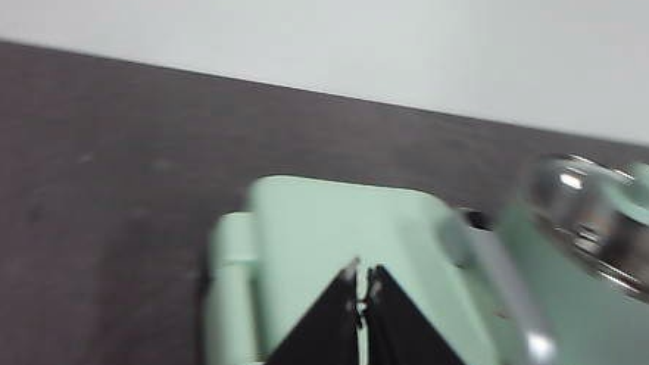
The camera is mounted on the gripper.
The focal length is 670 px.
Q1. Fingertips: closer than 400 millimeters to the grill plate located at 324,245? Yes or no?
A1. yes

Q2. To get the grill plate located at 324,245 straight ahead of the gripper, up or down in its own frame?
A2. down

